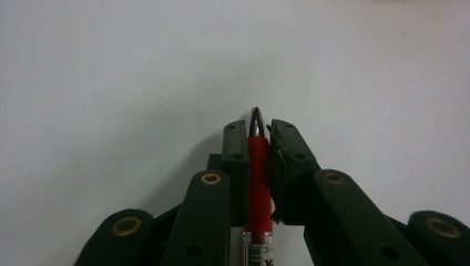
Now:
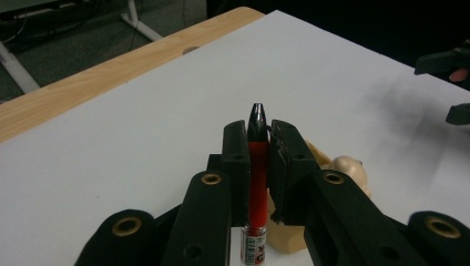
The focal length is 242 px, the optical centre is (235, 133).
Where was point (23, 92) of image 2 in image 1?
out of view
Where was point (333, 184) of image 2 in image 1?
on the gripper
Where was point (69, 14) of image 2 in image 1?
out of view
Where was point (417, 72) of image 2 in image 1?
out of view
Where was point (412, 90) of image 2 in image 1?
out of view
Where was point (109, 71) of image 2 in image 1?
out of view
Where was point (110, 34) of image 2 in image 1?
out of view
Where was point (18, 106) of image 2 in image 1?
out of view
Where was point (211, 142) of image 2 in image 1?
out of view
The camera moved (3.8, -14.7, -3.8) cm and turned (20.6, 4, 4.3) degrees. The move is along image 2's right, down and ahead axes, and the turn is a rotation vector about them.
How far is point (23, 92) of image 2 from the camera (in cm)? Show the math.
Same point in image 1: out of view, so can't triangulate
Depth ~ 113.2 cm
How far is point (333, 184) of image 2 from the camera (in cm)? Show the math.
Same point in image 1: it moves with the camera, so can't triangulate
Depth ~ 7.0 cm
